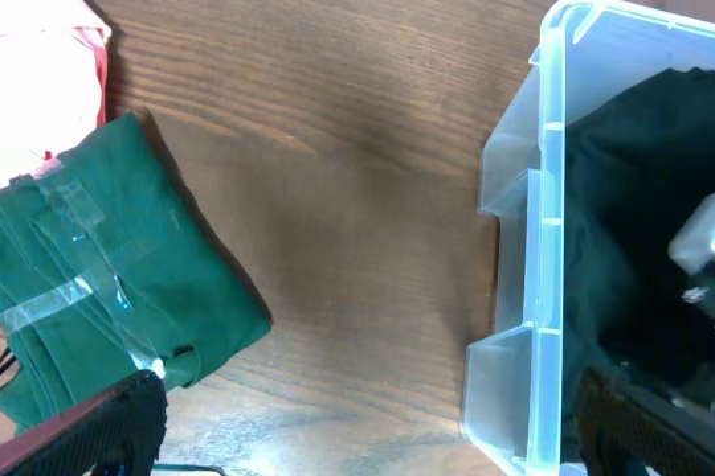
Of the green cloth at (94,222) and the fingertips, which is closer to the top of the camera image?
the green cloth at (94,222)
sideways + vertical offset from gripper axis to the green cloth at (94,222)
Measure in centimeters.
left: 15.7 / down: 3.1
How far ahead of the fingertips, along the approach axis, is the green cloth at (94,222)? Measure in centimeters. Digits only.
16.0
